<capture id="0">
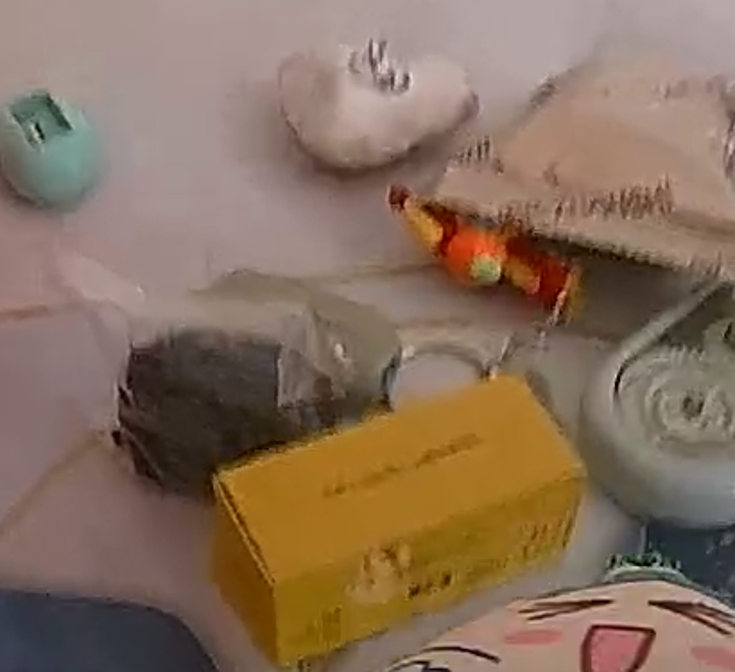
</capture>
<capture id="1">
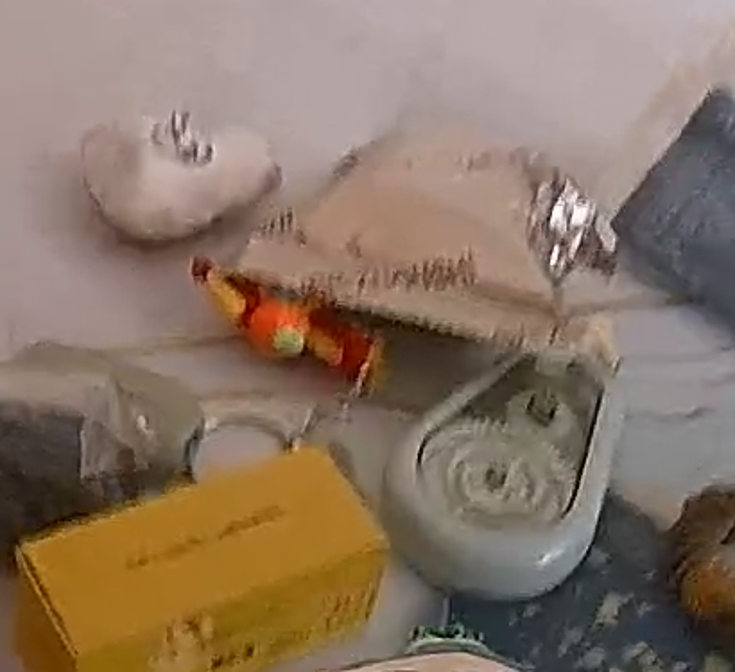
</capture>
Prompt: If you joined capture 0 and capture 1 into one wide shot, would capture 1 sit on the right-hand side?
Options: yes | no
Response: yes

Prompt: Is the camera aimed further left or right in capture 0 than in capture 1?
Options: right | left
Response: left

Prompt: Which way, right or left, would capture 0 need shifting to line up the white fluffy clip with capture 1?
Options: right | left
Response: left

